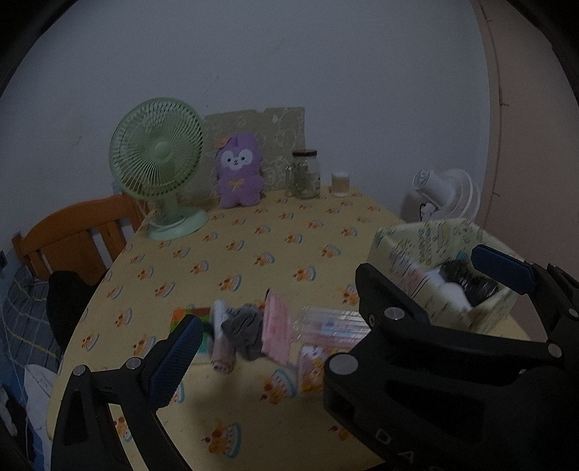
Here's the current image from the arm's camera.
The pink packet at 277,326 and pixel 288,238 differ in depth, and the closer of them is the pink packet at 277,326.
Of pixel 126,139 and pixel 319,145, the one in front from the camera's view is pixel 126,139.
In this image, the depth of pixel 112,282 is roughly 13.3 inches.
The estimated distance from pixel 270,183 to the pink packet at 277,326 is 22.8 inches.
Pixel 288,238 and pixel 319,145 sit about 16.4 inches from each other.
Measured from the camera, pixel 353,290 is 12.3 inches away.
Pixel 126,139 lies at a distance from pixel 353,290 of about 19.3 inches.
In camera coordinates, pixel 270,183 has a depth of 28.2 inches.
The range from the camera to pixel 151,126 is 12.6 inches.
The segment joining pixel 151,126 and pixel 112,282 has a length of 12.6 inches.
